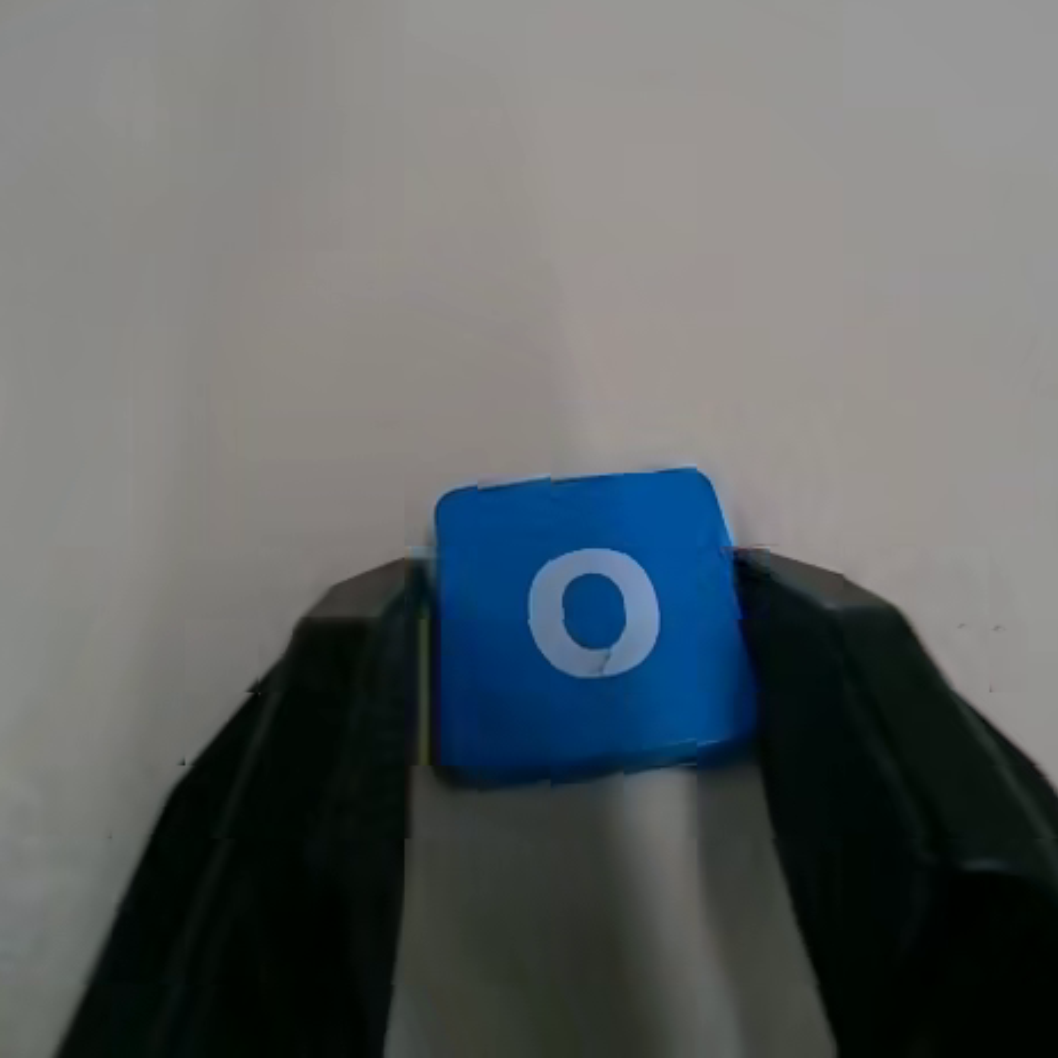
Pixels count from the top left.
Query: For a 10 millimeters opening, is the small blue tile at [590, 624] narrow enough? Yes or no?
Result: no
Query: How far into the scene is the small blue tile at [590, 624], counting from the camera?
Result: 94 millimeters
